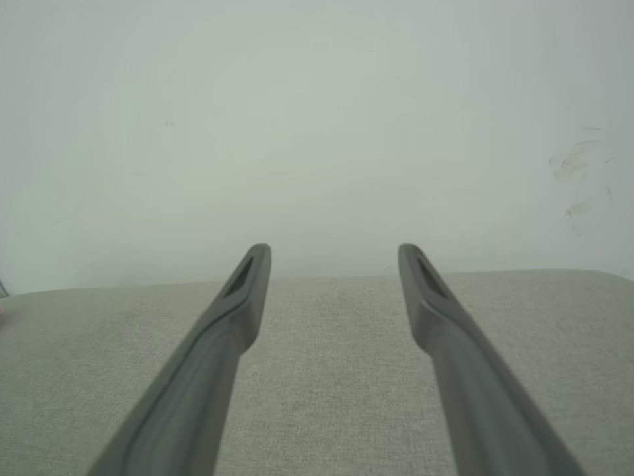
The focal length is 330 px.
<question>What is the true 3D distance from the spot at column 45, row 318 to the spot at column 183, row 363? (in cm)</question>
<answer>About 57.4 centimetres.</answer>
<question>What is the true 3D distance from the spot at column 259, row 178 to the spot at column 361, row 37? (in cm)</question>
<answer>About 30.9 centimetres.</answer>
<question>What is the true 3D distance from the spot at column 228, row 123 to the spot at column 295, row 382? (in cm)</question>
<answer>About 49.1 centimetres.</answer>
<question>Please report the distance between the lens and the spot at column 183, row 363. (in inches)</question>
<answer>2.7 inches or so.</answer>
